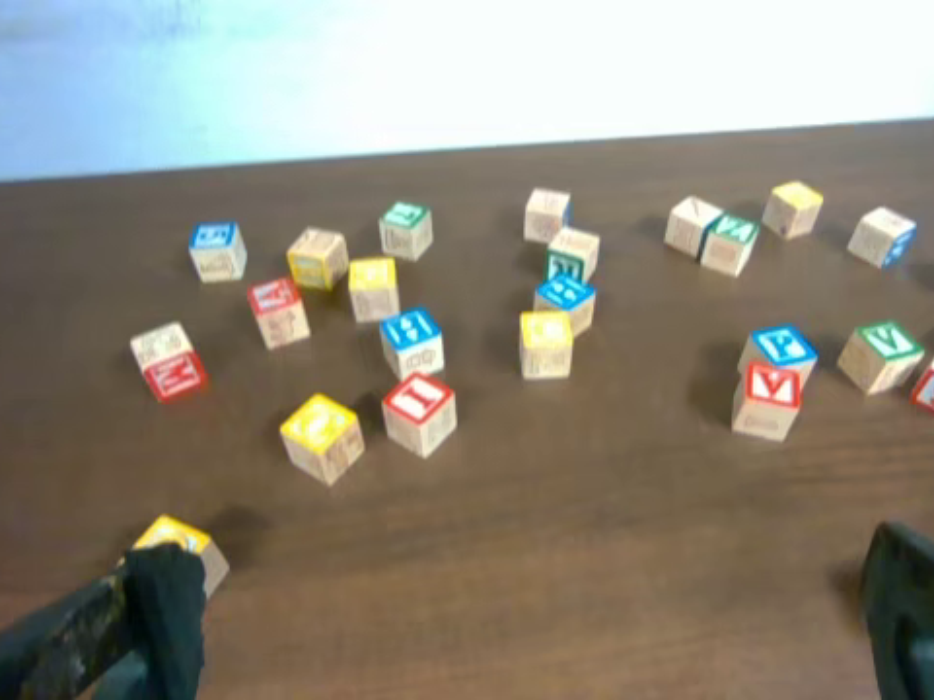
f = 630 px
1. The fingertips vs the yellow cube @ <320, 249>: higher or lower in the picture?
In the picture, the fingertips appear lower than the yellow cube @ <320, 249>.
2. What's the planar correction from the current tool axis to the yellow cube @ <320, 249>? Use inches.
Move 5.3 inches to the left and 2.3 inches down.
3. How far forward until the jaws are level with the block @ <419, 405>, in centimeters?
About 22.9 centimeters.
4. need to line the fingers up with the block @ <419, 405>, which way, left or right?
Going by the photo, left.
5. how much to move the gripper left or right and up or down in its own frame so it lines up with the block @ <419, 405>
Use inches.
Aligning the claw with the block @ <419, 405> in the tool frame takes 2.0 inches to the left and 4.2 inches down.
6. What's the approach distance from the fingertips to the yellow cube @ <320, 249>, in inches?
Close to 14.1 inches.
